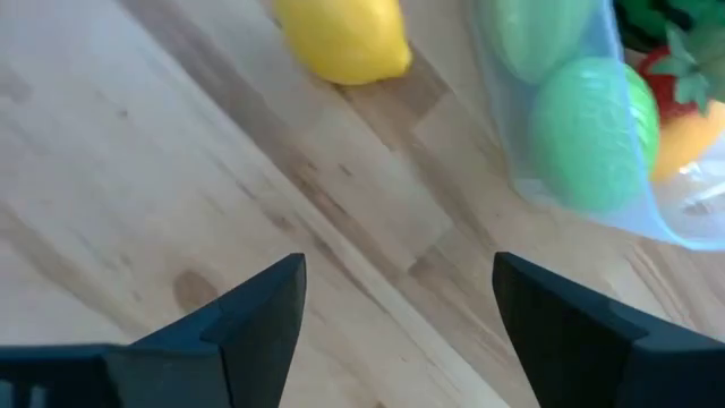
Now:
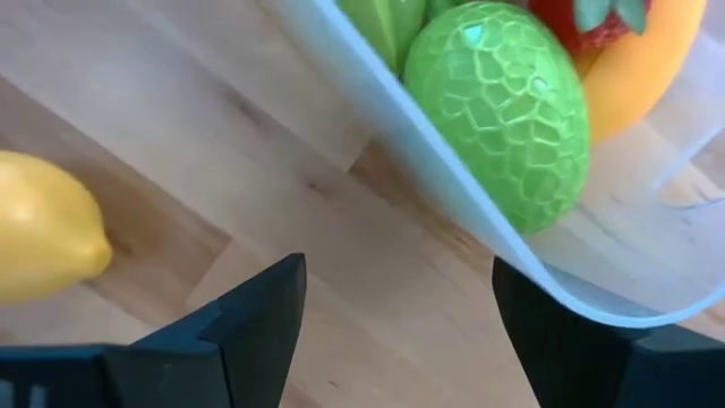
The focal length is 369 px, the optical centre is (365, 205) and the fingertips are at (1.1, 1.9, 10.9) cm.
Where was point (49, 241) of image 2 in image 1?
[391, 47]
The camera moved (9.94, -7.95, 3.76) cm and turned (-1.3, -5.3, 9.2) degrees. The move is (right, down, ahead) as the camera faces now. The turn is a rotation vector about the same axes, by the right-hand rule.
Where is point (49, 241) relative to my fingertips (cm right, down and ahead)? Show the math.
Match in image 1: (391, 47)
Lens distortion: small
Without the rotation = (391, 47) rotated by (1.3, 5.3, -9.2) degrees = (399, 31)
Shift in x = 399 - 49 = 350 px
Pixels from centre = 399 - 365 = 34 px
Depth = (focal length * move right - pixels from centre * move ahead) / shift = (369 * 9.94 - 34 * 3.76) / 350 = (3667.86 - 127.84) / 350 = 3540.02 / 350 = 10.1 cm
Right of the camera ≈ -8.8 cm
Down from the camera ≈ 1.0 cm
From the fingertips = (right, down, depth) - fingertips = (-8.8, 1.0, 10.1) - (1.1, 1.9, 10.9) = (-9.9, -0.9, -0.8) cm
Between the fingers? no
